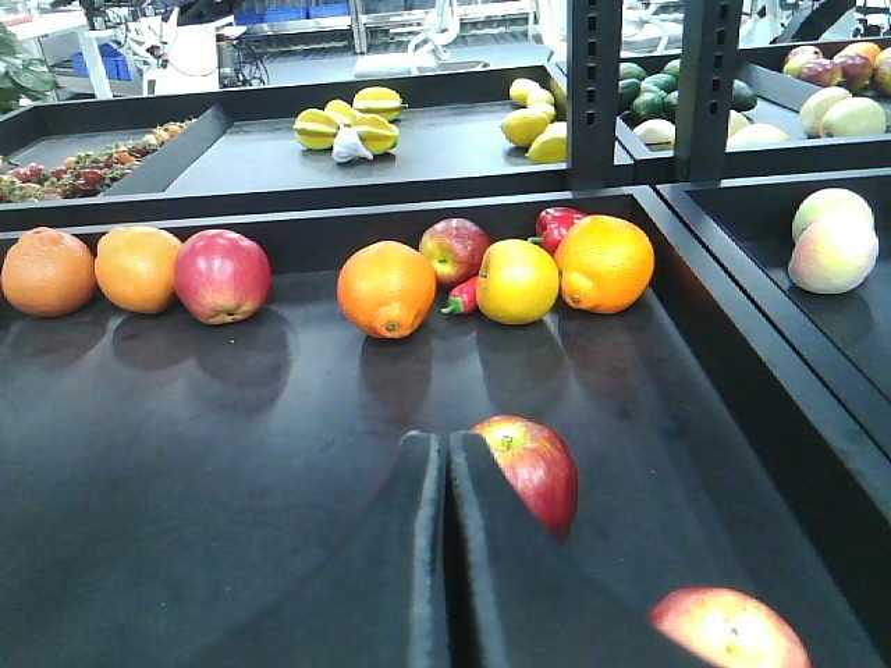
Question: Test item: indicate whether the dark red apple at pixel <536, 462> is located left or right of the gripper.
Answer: Right.

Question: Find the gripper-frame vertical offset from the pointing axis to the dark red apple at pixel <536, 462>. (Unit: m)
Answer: Down: 0.148 m.

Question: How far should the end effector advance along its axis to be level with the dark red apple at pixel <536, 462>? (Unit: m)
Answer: 0.231 m.

